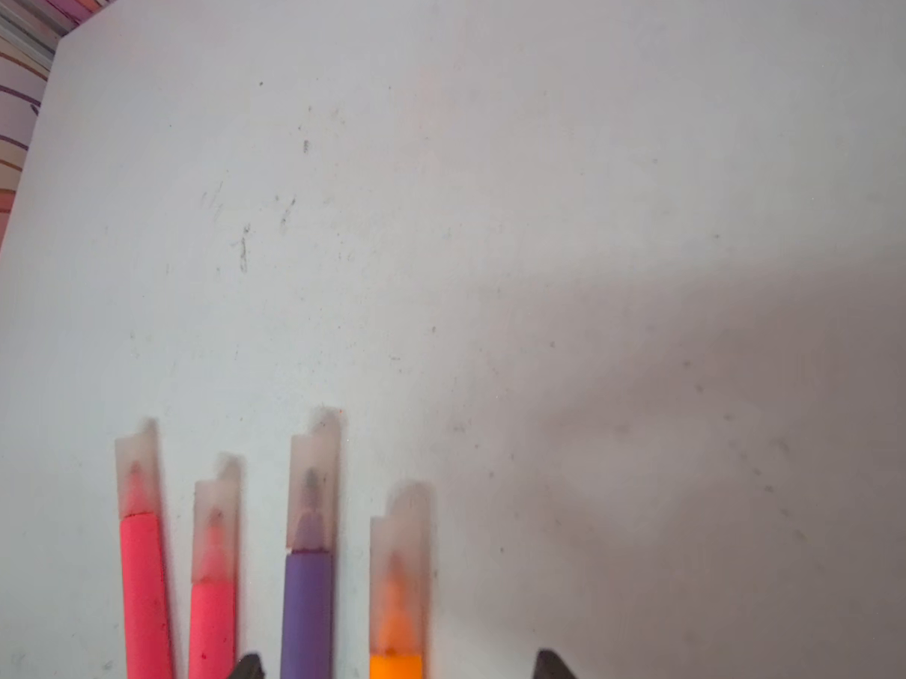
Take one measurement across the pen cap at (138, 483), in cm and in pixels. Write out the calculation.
Physical span ≈ 3.5 cm
Edge pixels: (135, 433), (140, 513)
Span in pixels = √((140 - 135)² + (513 - 433)²) = 80 px
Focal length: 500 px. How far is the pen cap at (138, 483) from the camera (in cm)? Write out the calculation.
Depth = focal length × physical span / span in pixels = 500 × 3.5 / 80 = 21.9 cm
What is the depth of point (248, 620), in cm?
18.5
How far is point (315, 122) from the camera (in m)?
0.223
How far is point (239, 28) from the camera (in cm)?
27.4
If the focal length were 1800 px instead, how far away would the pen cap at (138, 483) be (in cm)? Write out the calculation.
Depth = focal length × physical span / span in pixels = 1800 × 3.5 / 80 = 78.8 cm
